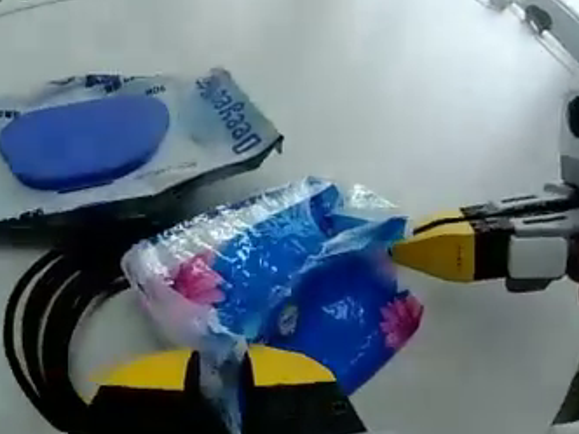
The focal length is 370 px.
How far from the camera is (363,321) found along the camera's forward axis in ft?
0.58

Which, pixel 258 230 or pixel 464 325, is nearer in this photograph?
pixel 258 230

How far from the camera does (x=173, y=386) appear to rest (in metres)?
0.09

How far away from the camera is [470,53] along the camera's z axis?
50.5 centimetres

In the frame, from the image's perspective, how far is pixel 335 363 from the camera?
0.533 feet

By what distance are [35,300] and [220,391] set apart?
96 mm

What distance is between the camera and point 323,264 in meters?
0.16

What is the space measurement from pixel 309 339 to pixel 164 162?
11.7cm

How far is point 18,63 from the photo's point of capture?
0.718ft

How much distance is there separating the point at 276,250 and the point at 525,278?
12.5 centimetres

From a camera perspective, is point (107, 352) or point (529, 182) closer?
point (107, 352)

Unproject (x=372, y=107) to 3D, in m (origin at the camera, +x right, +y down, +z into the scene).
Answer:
(0.076, -0.095, 0.313)

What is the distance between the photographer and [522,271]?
0.15 meters

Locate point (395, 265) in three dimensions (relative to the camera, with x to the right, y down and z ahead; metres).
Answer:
(0.060, 0.028, 0.201)

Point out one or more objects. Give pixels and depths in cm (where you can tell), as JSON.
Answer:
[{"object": "round white table", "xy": [347, 32], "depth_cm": 39.0}, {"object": "black cable coil", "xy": [42, 330]}, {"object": "blue plastic tissue pack", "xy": [286, 286], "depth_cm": 14.2}, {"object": "flat pouch", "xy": [86, 143], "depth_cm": 17.9}]

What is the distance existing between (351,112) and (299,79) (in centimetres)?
5.4

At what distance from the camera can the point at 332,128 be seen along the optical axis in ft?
0.91

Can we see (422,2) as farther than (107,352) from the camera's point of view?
Yes
